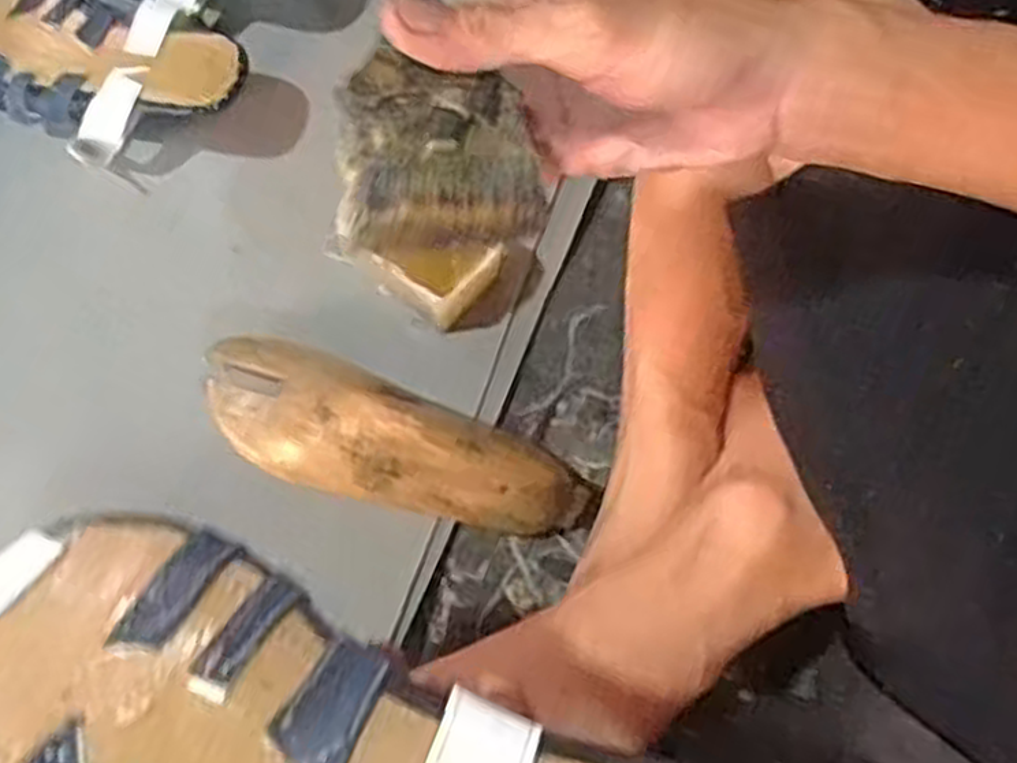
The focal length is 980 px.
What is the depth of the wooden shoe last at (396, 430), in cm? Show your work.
Edge pixels: (205, 385), (593, 513)
True size ≈ 24.3 cm
Apparent size = √((593 - 205)² + (513 - 385)²) = 409 px
Depth = focal length · true size / apparent size = 980 · 24.3 / 409 = 58.2 cm
